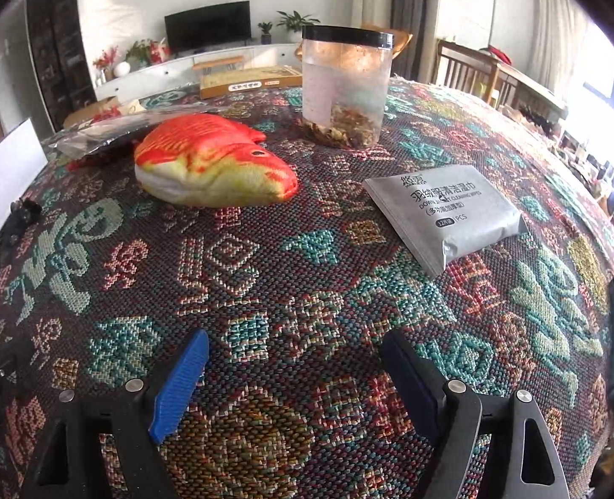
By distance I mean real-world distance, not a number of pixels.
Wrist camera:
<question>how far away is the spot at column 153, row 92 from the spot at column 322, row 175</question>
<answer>288.9 cm</answer>
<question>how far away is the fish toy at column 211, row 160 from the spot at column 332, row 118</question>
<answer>13.5 cm</answer>
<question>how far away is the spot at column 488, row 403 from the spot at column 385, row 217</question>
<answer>13.5 cm</answer>
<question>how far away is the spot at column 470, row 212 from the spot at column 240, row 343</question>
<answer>16.1 cm</answer>
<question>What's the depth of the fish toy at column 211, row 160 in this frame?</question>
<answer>13.1 cm</answer>
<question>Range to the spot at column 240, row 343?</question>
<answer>11.3 cm</answer>
